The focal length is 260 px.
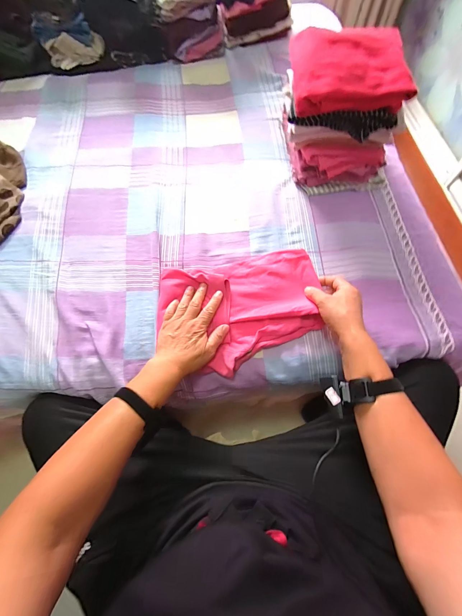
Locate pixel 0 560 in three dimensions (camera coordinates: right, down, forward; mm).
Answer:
(-202, 222, 226)

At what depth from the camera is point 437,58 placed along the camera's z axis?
42.28 inches

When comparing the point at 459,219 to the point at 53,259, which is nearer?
the point at 53,259

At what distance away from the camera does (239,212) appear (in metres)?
0.609

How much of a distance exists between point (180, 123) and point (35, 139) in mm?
409

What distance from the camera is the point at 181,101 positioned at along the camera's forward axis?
78.1 cm

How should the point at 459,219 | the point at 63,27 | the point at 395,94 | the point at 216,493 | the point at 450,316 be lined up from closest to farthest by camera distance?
the point at 216,493, the point at 395,94, the point at 450,316, the point at 63,27, the point at 459,219

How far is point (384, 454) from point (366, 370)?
4.39 inches

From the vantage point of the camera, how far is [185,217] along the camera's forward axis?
24.53 inches

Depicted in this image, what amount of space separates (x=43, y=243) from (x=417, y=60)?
1704mm

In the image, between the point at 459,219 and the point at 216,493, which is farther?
the point at 459,219

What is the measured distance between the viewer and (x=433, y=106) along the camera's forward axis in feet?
3.686

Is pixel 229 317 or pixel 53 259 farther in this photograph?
pixel 53 259

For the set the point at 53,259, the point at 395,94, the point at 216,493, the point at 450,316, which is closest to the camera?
the point at 216,493

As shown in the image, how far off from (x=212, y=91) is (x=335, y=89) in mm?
487

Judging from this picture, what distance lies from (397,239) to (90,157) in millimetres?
817

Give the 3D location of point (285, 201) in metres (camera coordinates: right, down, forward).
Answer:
(0.130, -0.255, 0.616)

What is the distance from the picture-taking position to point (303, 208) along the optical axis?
2.007 feet

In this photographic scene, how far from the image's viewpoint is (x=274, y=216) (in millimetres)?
597

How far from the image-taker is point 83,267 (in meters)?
0.589

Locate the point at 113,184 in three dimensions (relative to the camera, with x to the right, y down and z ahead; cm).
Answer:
(-30.3, -31.8, 66.5)

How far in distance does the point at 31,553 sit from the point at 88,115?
38.53 inches

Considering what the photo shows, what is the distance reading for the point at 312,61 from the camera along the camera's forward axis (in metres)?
0.474
